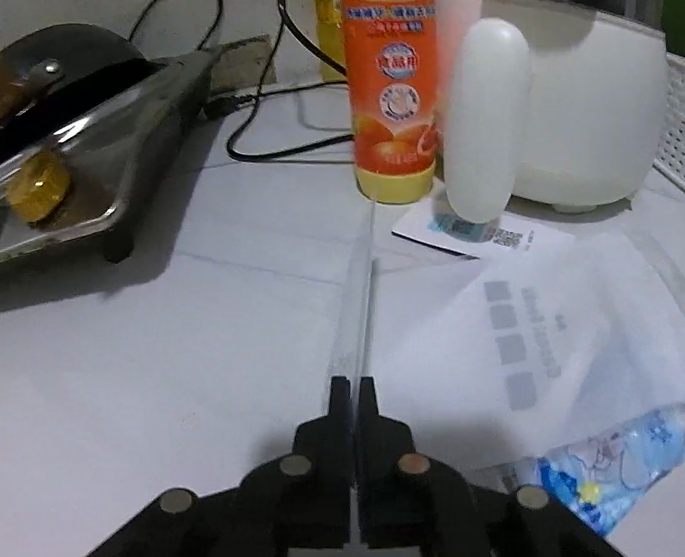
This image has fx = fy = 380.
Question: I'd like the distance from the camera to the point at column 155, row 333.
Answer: approx. 18.6 cm

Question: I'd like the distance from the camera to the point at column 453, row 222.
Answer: approx. 22.2 cm

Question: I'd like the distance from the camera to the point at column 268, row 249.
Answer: approx. 22.5 cm

